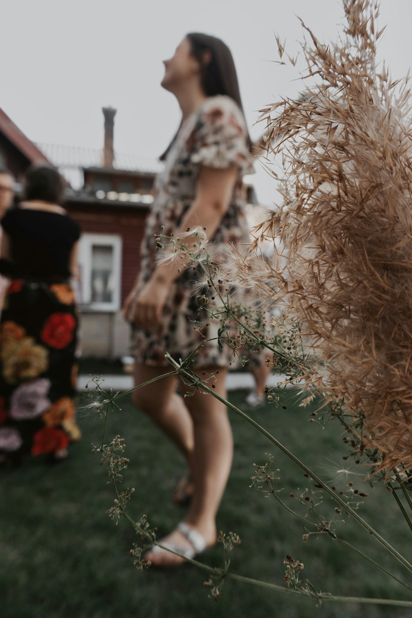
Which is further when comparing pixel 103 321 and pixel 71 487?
pixel 103 321

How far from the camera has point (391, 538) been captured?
221 centimetres

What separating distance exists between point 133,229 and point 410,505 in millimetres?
11244

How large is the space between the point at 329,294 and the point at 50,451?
3167 mm

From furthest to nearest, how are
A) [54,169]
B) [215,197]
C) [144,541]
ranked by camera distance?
[54,169], [144,541], [215,197]

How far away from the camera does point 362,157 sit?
1.28ft

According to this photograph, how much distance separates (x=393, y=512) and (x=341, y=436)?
2.50 m

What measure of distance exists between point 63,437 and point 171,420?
1.47 m

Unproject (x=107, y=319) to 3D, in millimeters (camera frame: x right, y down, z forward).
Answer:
(-2472, 253, 10624)

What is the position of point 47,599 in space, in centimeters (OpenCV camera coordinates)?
(-61, 112, 162)

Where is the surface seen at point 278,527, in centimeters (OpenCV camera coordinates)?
(39, 117, 225)

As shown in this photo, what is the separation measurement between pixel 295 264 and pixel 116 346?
32.8 feet

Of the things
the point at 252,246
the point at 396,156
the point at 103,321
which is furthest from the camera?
the point at 103,321

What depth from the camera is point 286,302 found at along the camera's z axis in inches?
18.0

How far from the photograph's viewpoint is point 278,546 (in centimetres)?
207

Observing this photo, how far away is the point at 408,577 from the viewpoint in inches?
76.4

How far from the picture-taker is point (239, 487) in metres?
2.78

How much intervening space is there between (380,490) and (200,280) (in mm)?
2811

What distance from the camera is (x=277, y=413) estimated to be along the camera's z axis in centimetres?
484

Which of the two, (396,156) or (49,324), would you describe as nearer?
(396,156)

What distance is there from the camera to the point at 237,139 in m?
1.64

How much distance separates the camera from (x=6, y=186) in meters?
3.77

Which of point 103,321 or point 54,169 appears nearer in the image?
point 54,169
